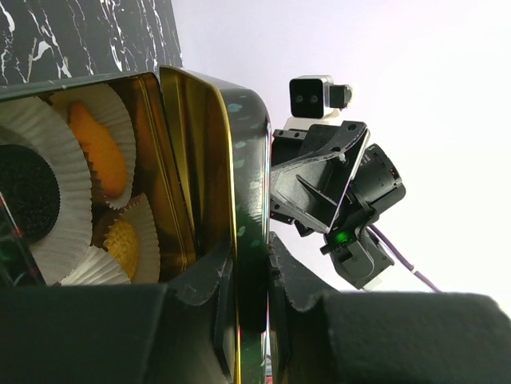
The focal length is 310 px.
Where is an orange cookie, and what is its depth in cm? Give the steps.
Pixel: (94, 139)
Endpoints: (77, 102), (122, 192)
Span in pixels = sqrt((122 - 77)^2 + (192 - 102)^2) = 101 px
Real span ≈ 6.5 cm
Distance from the camera = focal length * real span / span in pixels = 310 * 6.5 / 101 = 20.0 cm
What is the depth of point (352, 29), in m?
0.566
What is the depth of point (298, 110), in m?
0.340
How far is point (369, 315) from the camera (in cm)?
3.3
